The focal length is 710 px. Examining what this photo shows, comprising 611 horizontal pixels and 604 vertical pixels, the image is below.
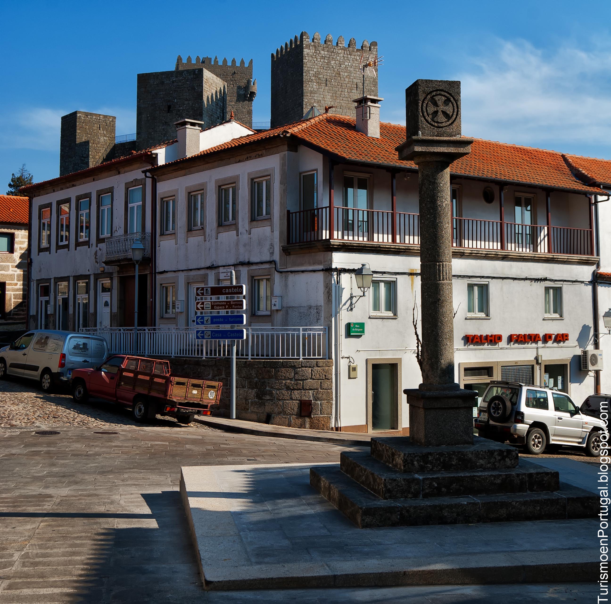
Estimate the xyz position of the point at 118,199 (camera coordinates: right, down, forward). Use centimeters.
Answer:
(-721, -393, 2719)

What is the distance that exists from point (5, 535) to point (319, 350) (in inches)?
501

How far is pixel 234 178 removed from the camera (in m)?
22.5

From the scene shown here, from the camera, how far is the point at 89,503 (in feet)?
28.1

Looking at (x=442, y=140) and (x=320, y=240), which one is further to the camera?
(x=320, y=240)

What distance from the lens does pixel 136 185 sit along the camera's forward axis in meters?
26.4

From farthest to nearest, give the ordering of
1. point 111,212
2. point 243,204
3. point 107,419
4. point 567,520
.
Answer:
point 111,212
point 243,204
point 107,419
point 567,520

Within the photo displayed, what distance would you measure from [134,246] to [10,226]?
17.2 meters

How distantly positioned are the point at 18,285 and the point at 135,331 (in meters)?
17.7

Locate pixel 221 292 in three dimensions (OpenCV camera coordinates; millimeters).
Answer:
(-2232, -241, 18766)

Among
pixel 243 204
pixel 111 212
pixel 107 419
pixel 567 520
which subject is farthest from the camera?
pixel 111 212

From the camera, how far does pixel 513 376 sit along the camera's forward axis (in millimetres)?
23094

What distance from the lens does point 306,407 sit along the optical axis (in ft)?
59.9

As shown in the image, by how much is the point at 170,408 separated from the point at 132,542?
978cm

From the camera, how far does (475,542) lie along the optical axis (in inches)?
254

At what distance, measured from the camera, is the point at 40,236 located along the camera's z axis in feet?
104

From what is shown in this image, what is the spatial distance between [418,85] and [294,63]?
149ft

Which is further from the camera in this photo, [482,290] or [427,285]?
[482,290]

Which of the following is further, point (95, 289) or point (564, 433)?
point (95, 289)

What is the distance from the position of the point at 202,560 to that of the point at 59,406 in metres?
13.0

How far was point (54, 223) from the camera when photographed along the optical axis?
1204 inches

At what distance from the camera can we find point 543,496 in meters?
7.36

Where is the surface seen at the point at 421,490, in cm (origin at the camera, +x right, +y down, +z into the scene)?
(119, 193, 725)
